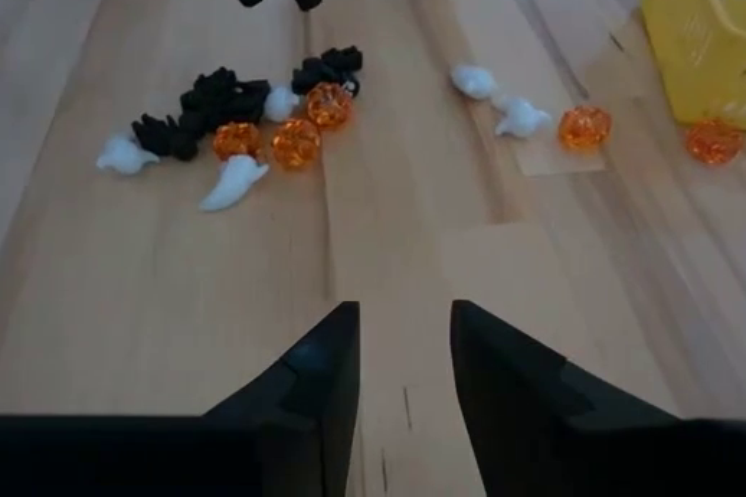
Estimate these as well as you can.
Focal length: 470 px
Operator: Work out how far left or right the yellow bin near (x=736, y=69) is from the claw. Use centimeters. Tell me briefly.
Robot: 15.4 centimetres to the right.
Operator: Checking: how far is the yellow bin from my camera right now, in centimeters? Tell me briefly.
Robot: 20.3 centimetres from the camera.
Operator: Up or down in the image to point at the yellow bin? Tell me briefly.
Robot: Go up.
